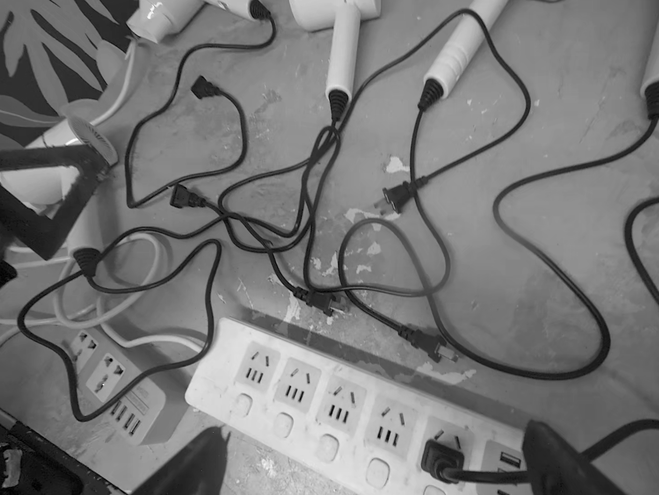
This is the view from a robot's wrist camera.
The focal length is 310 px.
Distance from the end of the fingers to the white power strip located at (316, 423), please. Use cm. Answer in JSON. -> {"result_cm": 16.8}
